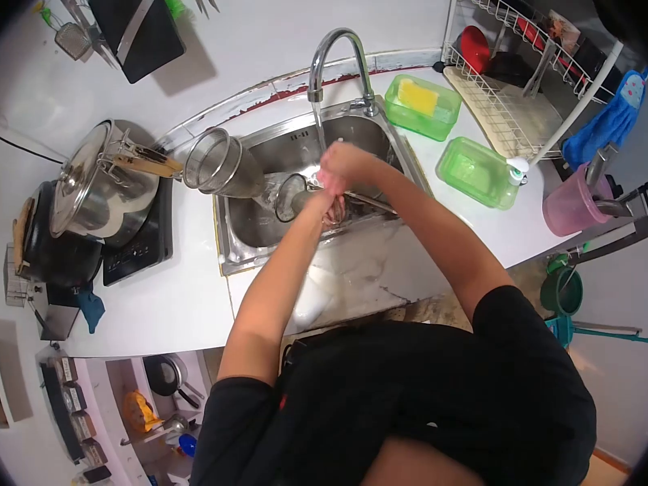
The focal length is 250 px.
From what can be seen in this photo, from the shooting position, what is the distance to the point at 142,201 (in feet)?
1.610

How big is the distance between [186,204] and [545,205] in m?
0.885

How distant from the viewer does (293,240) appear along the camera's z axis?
374 millimetres

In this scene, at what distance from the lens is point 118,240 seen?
1.677 feet

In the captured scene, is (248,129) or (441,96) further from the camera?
(248,129)

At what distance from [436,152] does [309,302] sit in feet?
1.366

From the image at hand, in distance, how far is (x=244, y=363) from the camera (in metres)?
0.256

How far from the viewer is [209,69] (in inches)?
17.15

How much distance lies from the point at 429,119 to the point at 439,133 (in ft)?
0.136

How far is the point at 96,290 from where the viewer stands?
586 millimetres

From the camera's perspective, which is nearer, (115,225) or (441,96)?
(441,96)

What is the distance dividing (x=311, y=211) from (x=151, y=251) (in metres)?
0.397

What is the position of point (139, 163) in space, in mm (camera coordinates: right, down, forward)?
(-373, -170, 385)

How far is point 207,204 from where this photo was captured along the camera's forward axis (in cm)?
55.2

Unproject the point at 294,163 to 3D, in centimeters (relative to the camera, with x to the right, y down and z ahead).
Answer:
(-9.6, -26.2, 78.4)

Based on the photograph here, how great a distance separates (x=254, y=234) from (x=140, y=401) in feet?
4.176

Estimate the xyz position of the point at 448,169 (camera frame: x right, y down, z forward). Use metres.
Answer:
(0.252, -0.152, 0.444)

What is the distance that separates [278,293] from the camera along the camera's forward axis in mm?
325

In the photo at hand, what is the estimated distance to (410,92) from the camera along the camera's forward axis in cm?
48.0

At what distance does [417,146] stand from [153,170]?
57.0cm
